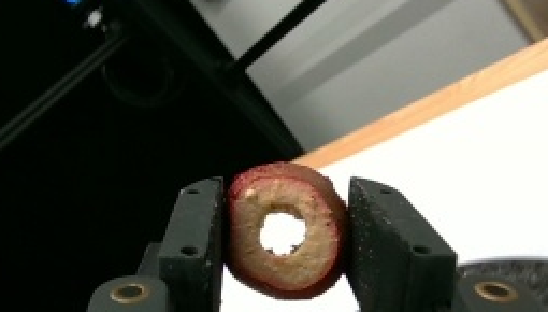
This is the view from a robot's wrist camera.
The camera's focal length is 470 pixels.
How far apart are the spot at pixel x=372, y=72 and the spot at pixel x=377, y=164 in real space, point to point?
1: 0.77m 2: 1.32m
2
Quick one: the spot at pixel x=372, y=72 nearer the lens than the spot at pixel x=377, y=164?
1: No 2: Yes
1
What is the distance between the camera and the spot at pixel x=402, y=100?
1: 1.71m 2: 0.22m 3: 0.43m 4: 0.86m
1
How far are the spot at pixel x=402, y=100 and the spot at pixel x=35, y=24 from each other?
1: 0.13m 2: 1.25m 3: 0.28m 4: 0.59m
2
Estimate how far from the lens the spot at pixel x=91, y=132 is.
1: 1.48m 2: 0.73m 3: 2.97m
1
